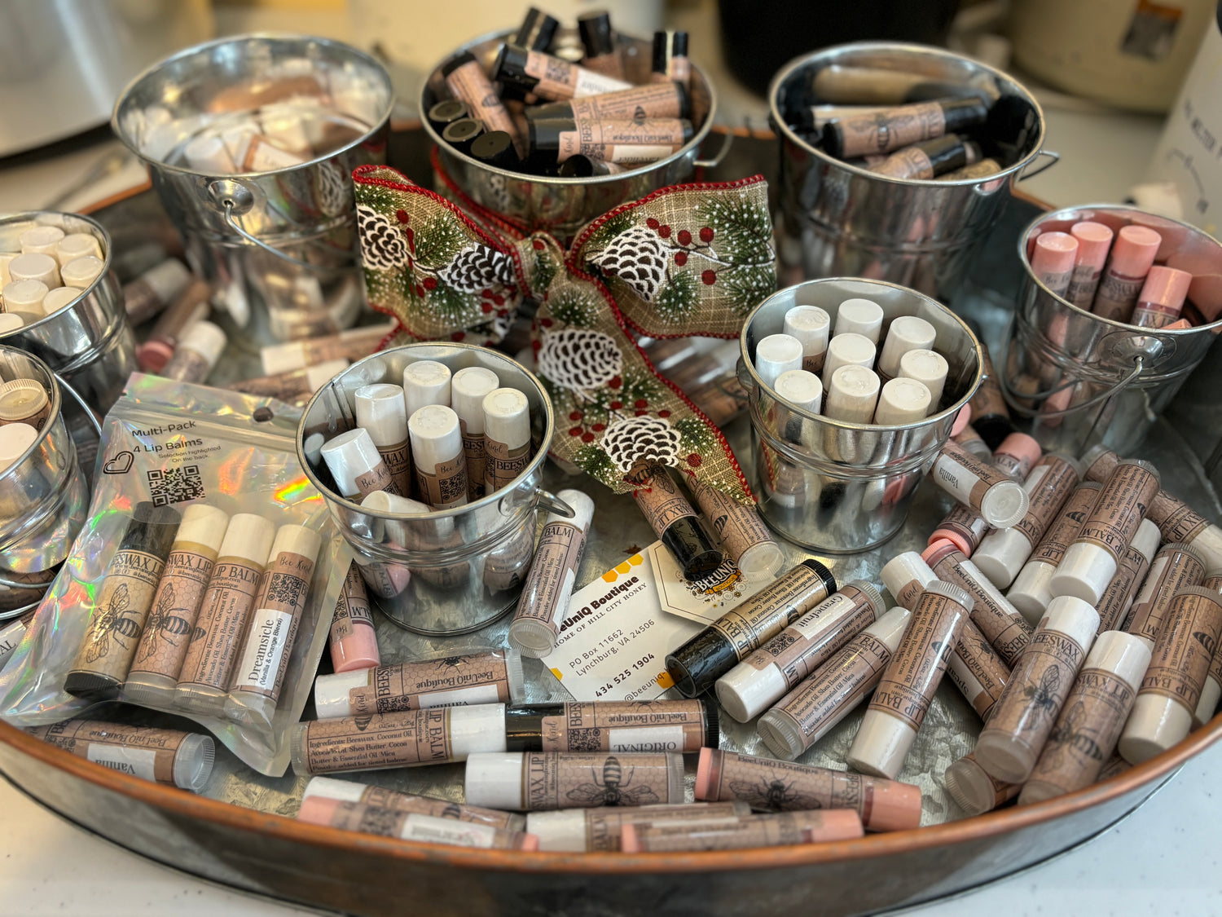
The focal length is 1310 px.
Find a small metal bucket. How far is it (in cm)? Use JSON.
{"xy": [265, 210], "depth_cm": 48.4}
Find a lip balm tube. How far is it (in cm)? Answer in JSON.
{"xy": [743, 831], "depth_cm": 36.3}
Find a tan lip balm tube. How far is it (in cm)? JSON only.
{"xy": [909, 682], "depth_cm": 39.9}
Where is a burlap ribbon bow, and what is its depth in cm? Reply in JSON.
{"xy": [584, 306], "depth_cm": 46.0}
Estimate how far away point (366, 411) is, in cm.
41.4
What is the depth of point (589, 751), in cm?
39.5
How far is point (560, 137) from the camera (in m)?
0.462
